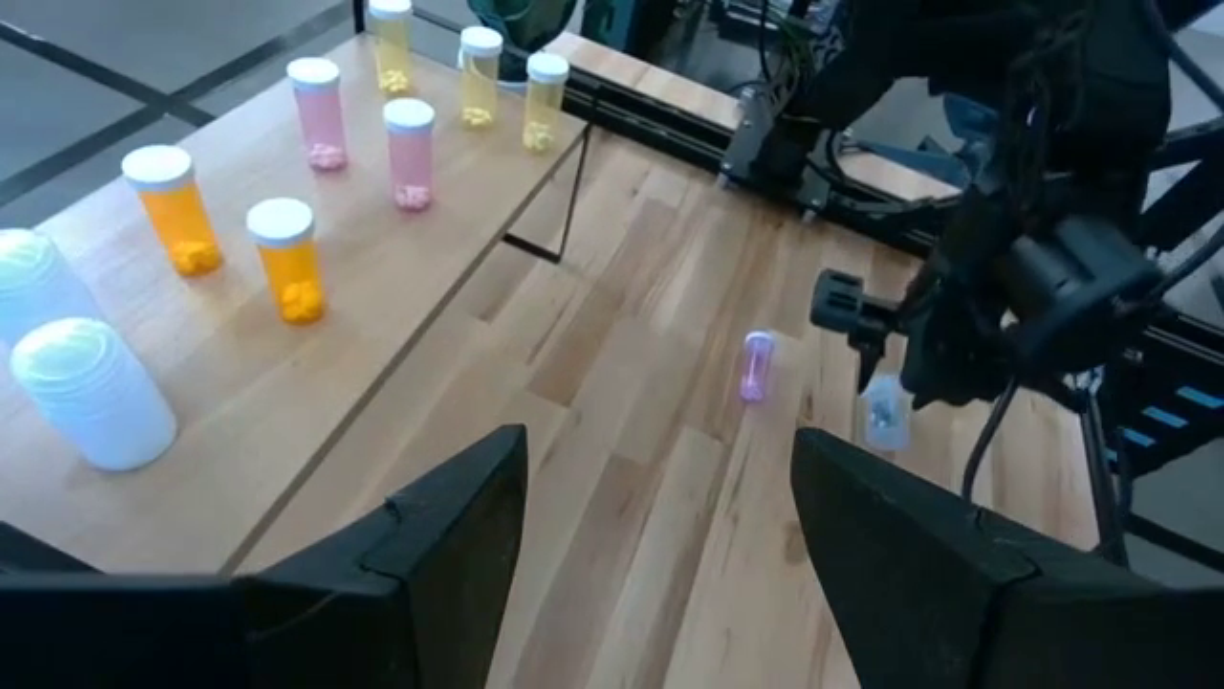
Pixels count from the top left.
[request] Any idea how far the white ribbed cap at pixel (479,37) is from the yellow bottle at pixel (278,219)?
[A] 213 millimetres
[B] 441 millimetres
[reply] A
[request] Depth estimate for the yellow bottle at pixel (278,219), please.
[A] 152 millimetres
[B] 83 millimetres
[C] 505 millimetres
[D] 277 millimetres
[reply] D
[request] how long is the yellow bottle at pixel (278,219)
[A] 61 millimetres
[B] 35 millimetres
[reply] A
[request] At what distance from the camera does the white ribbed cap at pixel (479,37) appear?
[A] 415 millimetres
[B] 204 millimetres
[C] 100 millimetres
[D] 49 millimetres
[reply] A
